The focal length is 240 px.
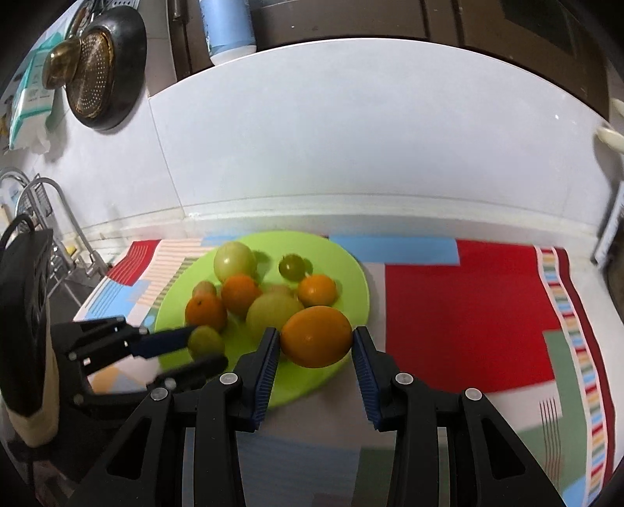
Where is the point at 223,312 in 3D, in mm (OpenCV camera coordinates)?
(-84, 40, 205)

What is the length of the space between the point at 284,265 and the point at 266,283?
0.101 feet

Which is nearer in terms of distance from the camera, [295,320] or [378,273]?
[295,320]

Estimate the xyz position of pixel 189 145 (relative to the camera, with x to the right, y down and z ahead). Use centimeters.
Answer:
(-16.7, -16.3, 25.8)

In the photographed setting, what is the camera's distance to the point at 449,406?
61mm

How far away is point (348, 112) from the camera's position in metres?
0.209

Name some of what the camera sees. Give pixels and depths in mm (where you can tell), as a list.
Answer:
- sink tap (71, 215)
- colourful patterned mat (467, 296): 207 mm
- small green fruit (206, 341): 153 mm
- hanging strainer (93, 74)
- lime green plate (352, 273): 232 mm

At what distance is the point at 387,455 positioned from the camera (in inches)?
4.76

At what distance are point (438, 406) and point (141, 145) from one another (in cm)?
43.1

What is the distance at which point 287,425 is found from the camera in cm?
14.7

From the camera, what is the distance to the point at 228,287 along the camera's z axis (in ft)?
0.681

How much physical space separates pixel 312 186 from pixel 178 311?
20.9cm

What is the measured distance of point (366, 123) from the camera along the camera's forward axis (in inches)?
8.42

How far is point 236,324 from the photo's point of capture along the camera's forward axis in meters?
0.217

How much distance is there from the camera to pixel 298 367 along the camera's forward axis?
0.170 meters

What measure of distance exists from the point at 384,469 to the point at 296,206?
28.8cm

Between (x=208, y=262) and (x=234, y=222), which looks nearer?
(x=208, y=262)

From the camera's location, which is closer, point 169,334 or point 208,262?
point 169,334
